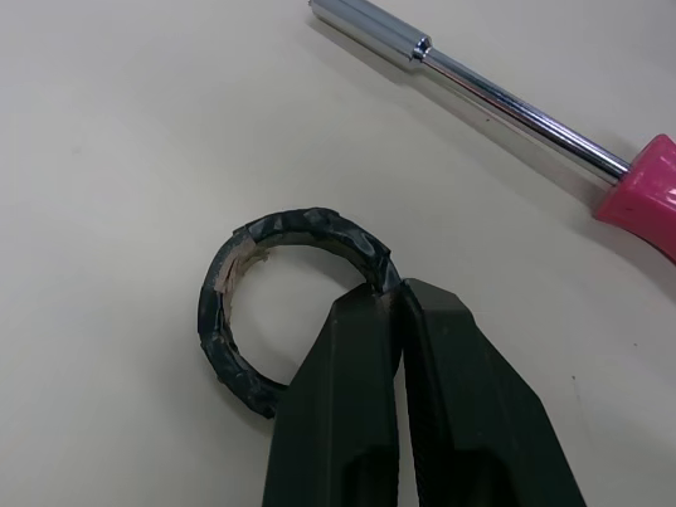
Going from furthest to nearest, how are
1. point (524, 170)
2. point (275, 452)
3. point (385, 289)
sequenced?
point (524, 170), point (385, 289), point (275, 452)

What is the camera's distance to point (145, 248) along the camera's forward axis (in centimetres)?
11.0

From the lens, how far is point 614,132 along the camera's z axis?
0.383 ft

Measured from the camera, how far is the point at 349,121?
0.121m

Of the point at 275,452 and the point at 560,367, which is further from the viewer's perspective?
the point at 560,367

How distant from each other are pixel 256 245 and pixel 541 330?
63mm

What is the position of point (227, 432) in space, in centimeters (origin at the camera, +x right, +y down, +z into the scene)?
(-2.1, 3.4, 9.4)

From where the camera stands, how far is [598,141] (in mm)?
116

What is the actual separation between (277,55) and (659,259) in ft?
0.346

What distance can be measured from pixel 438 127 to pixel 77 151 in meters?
0.089

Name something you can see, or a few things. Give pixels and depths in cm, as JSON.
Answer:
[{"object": "black tape roll", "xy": [306, 224], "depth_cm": 9.8}]

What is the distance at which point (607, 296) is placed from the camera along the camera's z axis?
0.105 m

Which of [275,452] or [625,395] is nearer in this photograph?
[275,452]

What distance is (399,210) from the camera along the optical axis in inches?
4.42

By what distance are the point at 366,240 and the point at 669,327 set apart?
68 mm

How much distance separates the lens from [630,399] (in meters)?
0.097

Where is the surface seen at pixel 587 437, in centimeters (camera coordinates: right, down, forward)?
(4.9, 3.7, 9.5)

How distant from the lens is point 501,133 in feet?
0.387
